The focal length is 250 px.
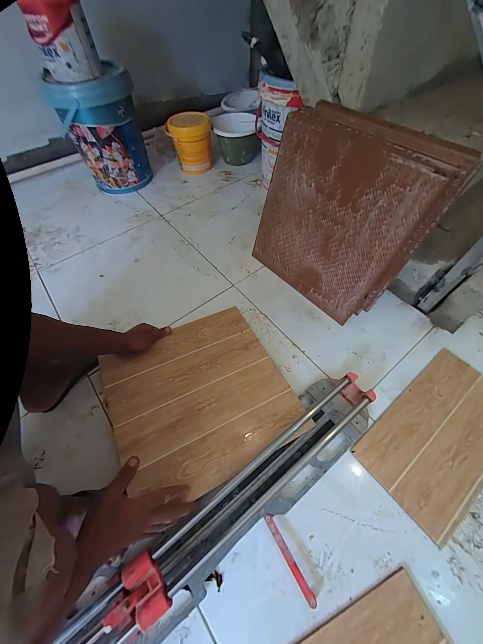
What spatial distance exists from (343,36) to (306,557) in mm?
1108

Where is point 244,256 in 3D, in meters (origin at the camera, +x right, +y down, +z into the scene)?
(0.011, -0.239, 0.904)

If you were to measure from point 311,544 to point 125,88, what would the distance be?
1.462m

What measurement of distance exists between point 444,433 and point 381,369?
7.13 inches

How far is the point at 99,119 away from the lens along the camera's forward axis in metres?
0.916

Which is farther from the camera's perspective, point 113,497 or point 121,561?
point 121,561

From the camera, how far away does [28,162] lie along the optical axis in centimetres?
122.6

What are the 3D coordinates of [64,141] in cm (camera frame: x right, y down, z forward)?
(-86.1, -87.9, 120.7)

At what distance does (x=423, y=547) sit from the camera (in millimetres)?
467

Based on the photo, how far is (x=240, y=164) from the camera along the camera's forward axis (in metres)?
1.242

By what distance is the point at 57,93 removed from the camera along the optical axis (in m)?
0.873

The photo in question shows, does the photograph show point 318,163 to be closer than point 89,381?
Yes

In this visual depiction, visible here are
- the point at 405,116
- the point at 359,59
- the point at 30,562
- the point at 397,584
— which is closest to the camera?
the point at 30,562

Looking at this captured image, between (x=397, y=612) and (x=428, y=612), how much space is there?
0.177ft

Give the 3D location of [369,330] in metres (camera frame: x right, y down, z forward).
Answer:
(0.372, 0.023, 0.720)

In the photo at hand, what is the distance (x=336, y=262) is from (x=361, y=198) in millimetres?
156

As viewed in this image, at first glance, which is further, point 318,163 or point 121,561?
point 318,163

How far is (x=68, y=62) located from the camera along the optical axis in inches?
33.44

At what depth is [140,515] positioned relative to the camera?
38.6 centimetres

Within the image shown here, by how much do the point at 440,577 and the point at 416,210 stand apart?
2.244 ft

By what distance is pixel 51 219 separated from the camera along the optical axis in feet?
3.480

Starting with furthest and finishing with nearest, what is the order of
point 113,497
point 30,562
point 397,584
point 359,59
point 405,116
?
point 405,116
point 359,59
point 397,584
point 113,497
point 30,562

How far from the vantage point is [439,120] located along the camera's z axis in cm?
63.7
